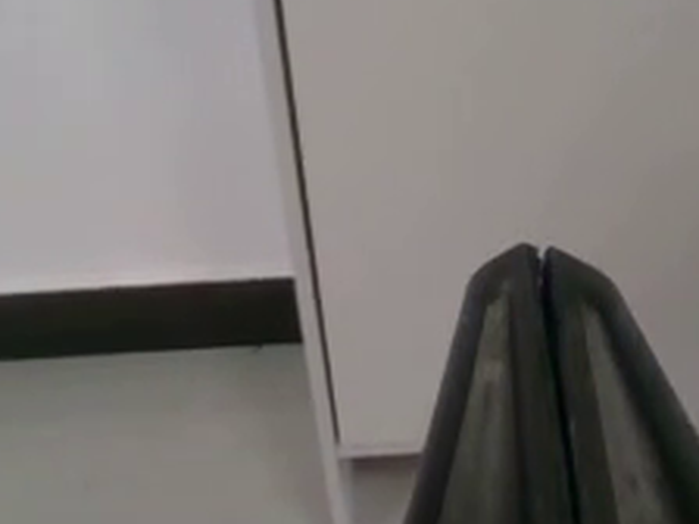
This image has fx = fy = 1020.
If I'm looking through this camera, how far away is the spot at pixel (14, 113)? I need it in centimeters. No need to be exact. about 92 centimeters
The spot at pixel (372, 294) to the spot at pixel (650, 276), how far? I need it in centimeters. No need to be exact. about 18 centimeters
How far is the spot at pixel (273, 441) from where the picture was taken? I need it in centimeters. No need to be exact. about 96 centimeters
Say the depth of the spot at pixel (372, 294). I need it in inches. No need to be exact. about 26 inches
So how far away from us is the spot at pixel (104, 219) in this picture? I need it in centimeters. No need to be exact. about 99 centimeters
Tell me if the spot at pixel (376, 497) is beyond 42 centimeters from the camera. yes
